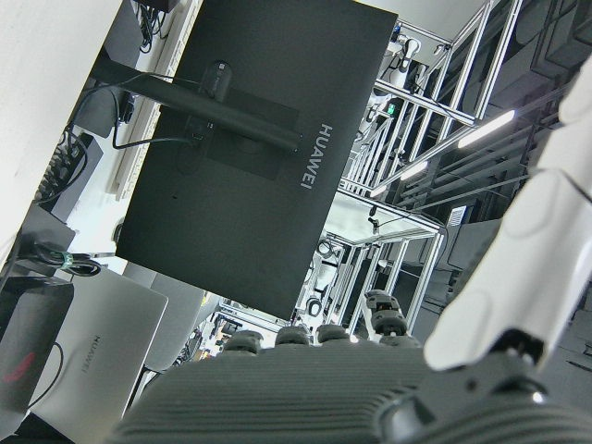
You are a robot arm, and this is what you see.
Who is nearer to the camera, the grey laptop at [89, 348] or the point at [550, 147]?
The point at [550, 147].
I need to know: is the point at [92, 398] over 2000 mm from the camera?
Nope.
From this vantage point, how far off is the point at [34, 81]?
~414 mm.
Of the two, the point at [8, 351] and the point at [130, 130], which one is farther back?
The point at [130, 130].
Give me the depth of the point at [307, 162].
~689 mm.
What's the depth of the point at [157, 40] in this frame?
~815 mm.
